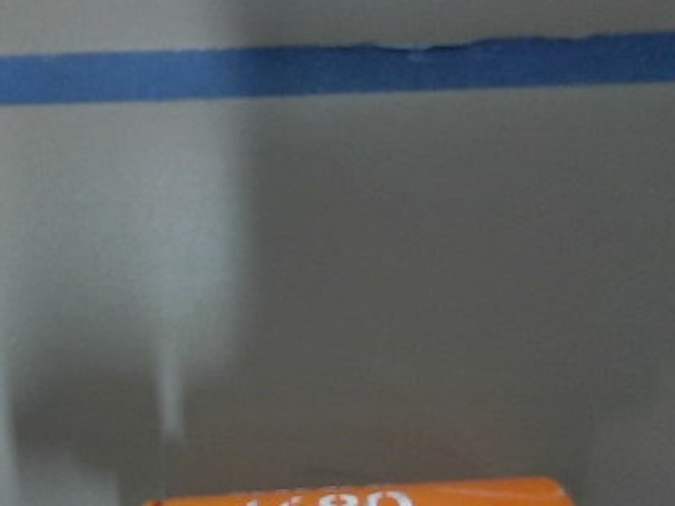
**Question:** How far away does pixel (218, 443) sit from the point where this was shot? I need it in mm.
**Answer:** 168mm

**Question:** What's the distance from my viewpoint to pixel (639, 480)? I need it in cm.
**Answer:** 17.4cm

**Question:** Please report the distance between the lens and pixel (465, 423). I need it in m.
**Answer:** 0.171m

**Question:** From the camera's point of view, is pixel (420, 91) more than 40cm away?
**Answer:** nope

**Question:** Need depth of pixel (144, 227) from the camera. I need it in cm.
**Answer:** 16.3cm

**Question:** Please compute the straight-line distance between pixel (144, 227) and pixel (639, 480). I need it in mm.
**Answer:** 122mm

